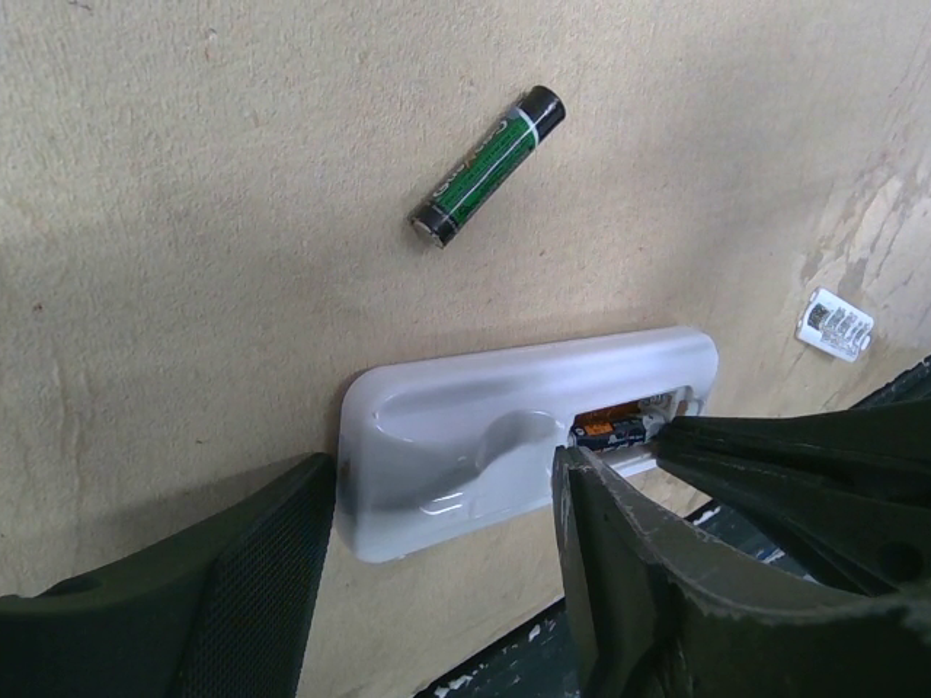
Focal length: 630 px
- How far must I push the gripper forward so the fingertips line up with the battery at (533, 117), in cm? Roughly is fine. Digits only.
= 5
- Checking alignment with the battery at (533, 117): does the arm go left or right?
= right
